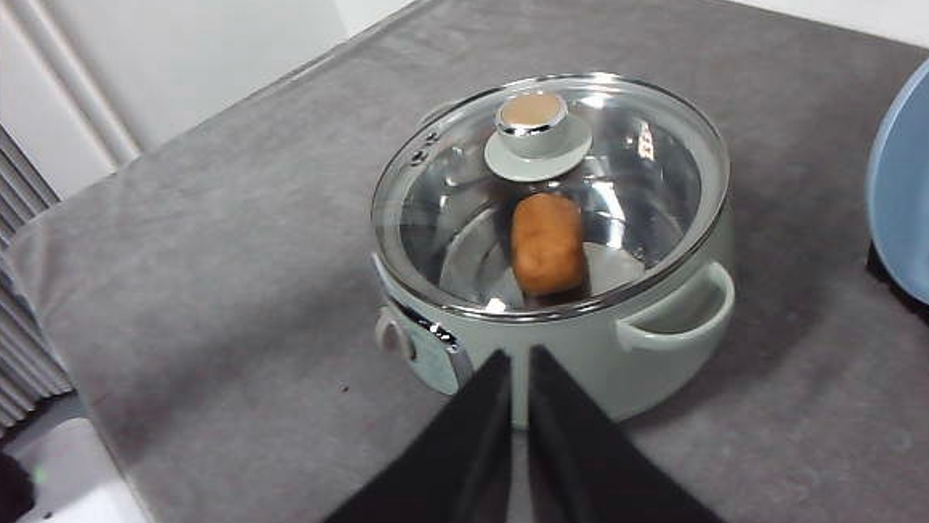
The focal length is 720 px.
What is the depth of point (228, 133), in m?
0.872
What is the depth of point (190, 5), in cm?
149.1
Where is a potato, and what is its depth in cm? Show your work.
Location: (547, 260)
Opposite edges: (510, 248), (582, 240)
Apparent size = √((582 - 510)² + (248 - 240)²) = 72 px
True size ≈ 5.0 cm
Distance from the camera = focal length · true size / apparent size = 720 · 5.0 / 72 = 50.0 cm
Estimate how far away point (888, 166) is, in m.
0.455
